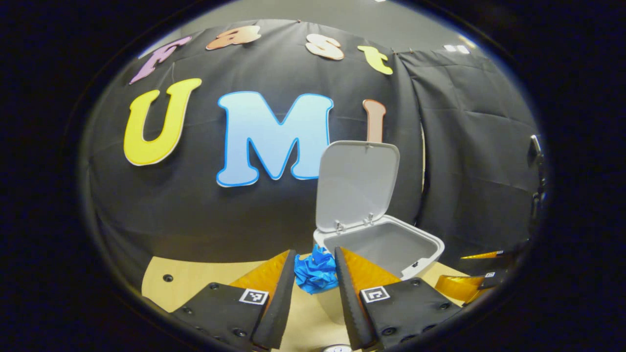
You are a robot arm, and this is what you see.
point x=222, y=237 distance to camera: 17.0 inches.
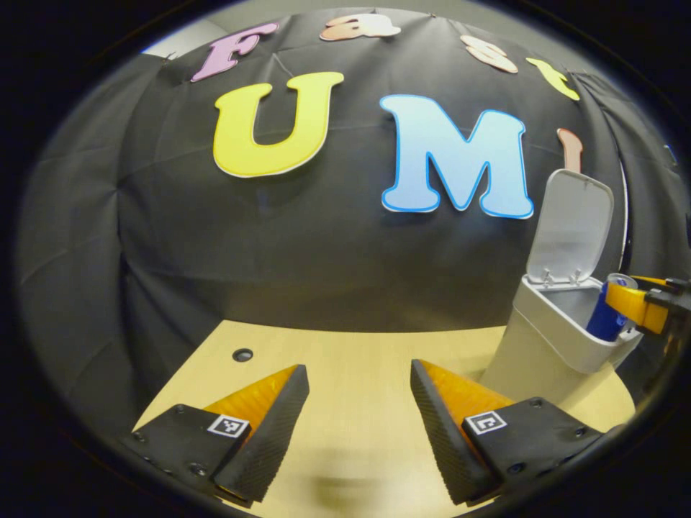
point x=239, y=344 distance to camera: 21.0 inches.
